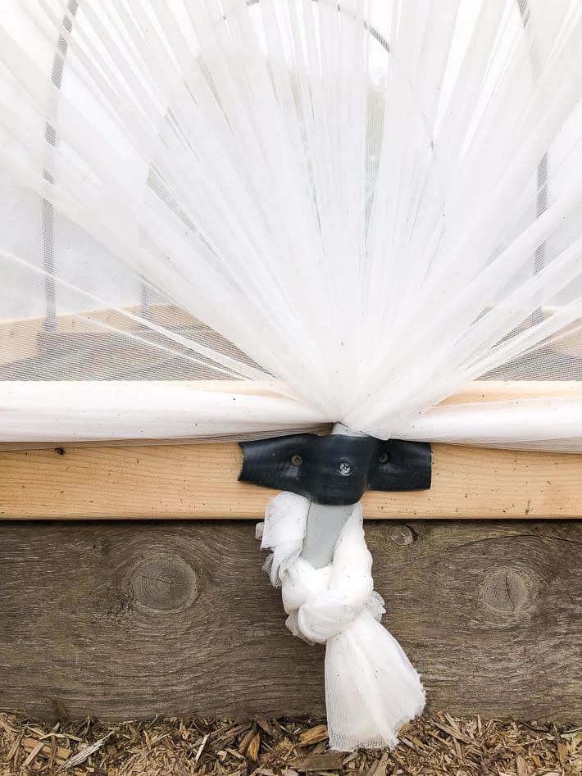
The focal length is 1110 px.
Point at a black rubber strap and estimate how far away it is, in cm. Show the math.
Location: (335, 466)
Opposite edges: (243, 465), (430, 468)
Size in pixels = √((430 − 243)² + (468 − 465)²) = 187 px
Real size ≈ 13.5 cm
Depth = focal length × real size ÷ size in pixels = 1110 × 13.5 ÷ 187 = 80.1 cm
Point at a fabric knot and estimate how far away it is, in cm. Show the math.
Location: (343, 628)
Opposite edges: (284, 492), (393, 746)
Size in pixels = √((393 − 284)² + (746 − 492)²) = 276 px
Real size ≈ 19.5 cm
Depth = focal length × real size ÷ size in pixels = 1110 × 19.5 ÷ 276 = 78.4 cm
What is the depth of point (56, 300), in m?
0.774
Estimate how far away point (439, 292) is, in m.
0.745
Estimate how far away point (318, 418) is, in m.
0.785
